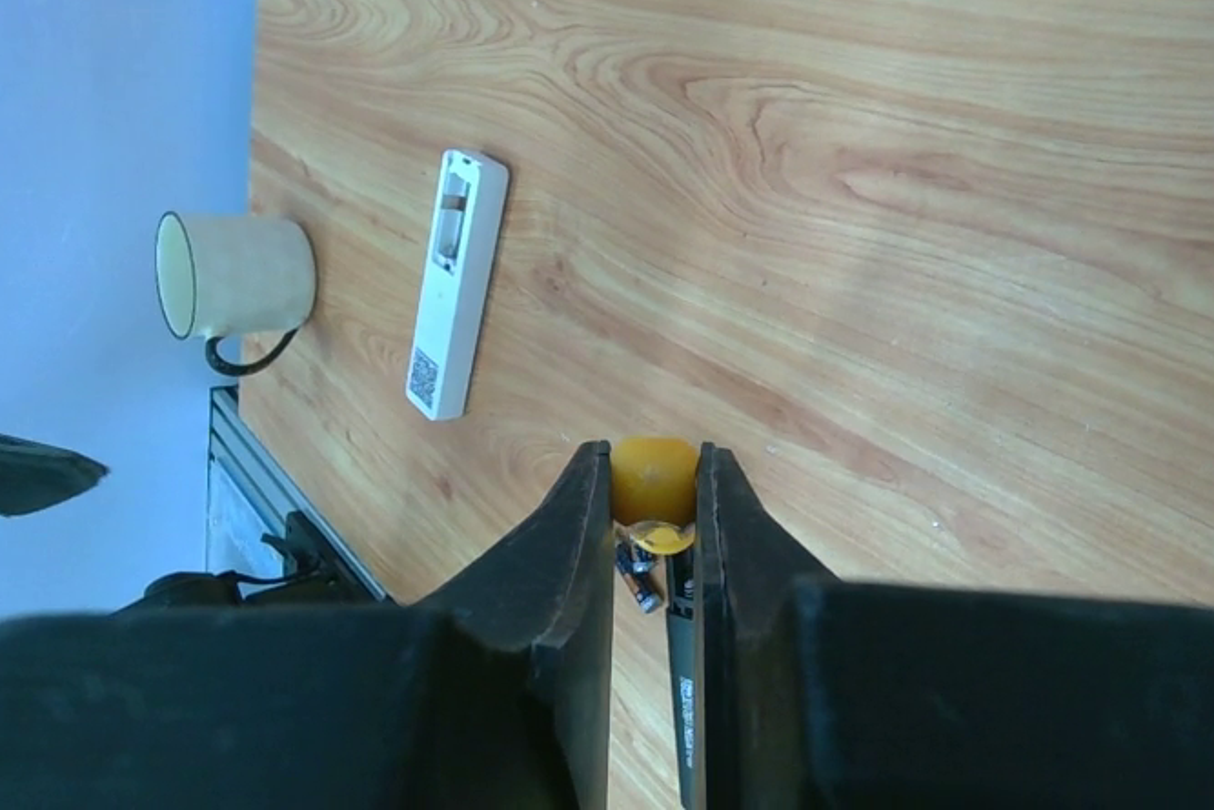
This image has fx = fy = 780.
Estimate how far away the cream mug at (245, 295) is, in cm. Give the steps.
Physical size ≈ 10.6 cm
Edges: (160, 292), (314, 299)
Apparent size = √((314 − 160)² + (299 − 292)²) = 154 px
Depth = focal length × physical size / apparent size = 780 × 10.6 / 154 = 53.7 cm
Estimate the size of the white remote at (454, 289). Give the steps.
Physical size ≈ 15.1 cm
Edges: (432, 419), (478, 154)
Apparent size = √((478 − 432)² + (419 − 154)²) = 269 px
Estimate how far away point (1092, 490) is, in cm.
22.8
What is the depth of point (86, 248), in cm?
64.3
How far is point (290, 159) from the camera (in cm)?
59.7
